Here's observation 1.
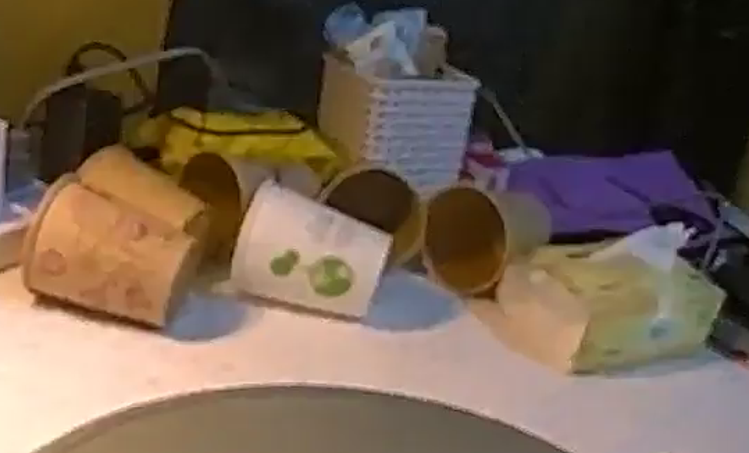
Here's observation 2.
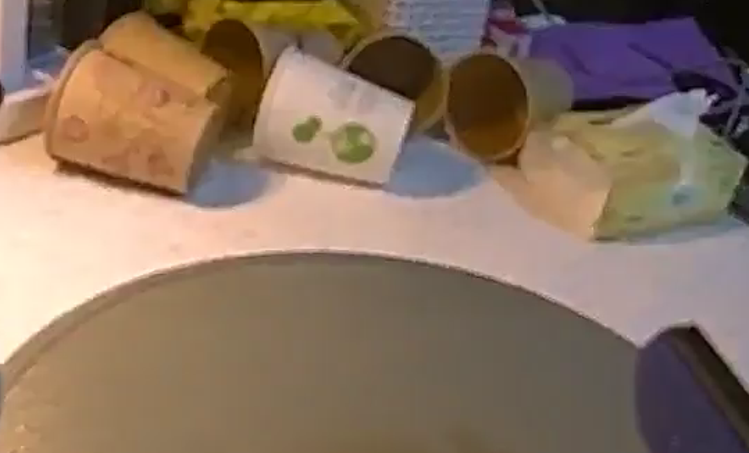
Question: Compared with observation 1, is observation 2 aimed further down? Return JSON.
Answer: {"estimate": "yes"}

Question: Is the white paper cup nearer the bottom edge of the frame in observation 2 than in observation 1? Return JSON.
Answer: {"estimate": "no"}

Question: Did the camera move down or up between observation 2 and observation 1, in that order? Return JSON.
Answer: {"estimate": "up"}

